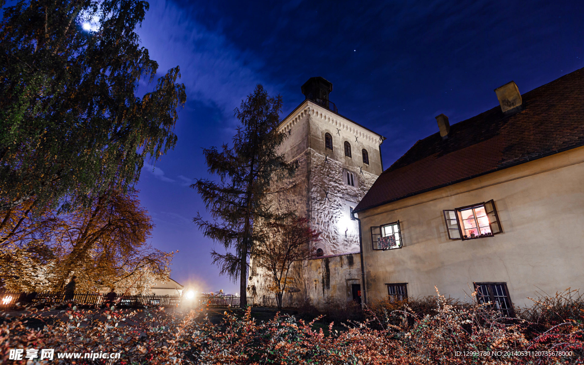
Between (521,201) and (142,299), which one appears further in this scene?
(142,299)

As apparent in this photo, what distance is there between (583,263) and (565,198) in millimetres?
2135

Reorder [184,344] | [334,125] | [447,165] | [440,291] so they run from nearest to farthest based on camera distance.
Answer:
[184,344]
[440,291]
[447,165]
[334,125]

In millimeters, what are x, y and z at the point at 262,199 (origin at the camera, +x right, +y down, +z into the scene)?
(-1813, 1019, 15023)

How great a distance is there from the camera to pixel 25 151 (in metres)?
7.38

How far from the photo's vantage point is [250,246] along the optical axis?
13.3 meters

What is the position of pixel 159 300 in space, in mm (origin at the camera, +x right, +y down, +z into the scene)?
(-8732, 7827, 16406)

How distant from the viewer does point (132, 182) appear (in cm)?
1001

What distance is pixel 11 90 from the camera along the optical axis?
7227 mm

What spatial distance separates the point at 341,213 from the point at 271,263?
10.4 metres

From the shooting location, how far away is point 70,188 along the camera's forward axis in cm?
805

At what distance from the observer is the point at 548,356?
3441 mm

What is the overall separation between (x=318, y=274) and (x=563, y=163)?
13539 millimetres

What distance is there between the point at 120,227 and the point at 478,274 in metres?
18.6

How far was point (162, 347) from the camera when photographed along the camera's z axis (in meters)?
2.80

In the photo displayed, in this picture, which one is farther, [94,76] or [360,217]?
[360,217]

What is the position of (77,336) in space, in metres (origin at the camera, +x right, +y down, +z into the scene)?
(-2.55, 1.83, 2.95)

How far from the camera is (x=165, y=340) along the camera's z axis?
3.18m

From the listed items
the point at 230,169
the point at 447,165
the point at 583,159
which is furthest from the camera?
the point at 230,169

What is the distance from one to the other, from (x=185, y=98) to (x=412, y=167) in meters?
13.1

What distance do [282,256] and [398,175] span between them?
873cm

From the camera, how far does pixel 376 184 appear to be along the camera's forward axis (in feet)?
53.4
